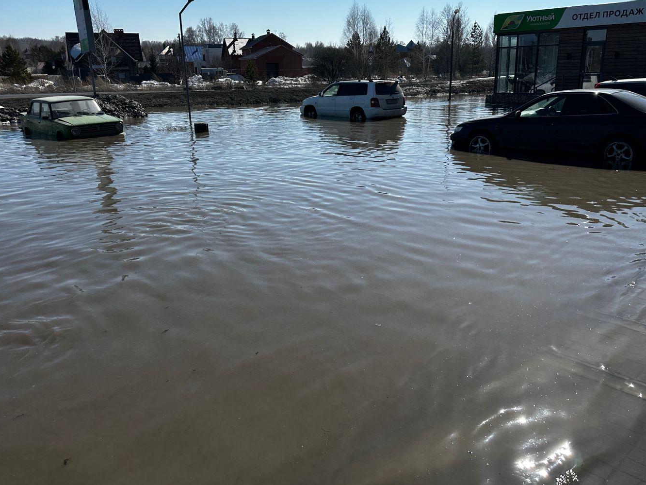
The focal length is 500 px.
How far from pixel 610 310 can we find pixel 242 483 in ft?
10.9

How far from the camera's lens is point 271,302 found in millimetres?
4633

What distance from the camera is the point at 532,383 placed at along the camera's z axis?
3.33 meters

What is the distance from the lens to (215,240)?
20.9ft

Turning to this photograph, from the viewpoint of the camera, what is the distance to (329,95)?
73.0ft

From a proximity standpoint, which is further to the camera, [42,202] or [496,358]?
[42,202]

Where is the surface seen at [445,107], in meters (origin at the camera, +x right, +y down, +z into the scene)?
(7.49, -8.27, 30.26)

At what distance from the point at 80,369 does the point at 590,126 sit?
10.4 metres

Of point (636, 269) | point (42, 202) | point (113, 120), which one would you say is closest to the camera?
point (636, 269)

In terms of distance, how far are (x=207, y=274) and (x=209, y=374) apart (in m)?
1.87

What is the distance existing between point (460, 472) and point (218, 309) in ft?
8.45

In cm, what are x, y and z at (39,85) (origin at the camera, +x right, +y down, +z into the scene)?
(-2826, -1563, 5036)

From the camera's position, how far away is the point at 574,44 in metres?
23.2

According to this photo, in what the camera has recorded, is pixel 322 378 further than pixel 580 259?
No

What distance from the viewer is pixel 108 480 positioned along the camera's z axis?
271 centimetres

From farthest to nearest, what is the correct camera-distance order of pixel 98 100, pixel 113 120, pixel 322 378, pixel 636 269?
pixel 98 100
pixel 113 120
pixel 636 269
pixel 322 378

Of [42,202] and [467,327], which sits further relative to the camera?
[42,202]

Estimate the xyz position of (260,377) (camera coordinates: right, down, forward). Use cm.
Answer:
(-43, 94, 355)

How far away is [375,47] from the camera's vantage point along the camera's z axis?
7092 centimetres

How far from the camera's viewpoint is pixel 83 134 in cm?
1715

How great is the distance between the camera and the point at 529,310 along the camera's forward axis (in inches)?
168

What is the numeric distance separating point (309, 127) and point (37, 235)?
1413 centimetres

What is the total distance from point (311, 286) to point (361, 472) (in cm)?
240
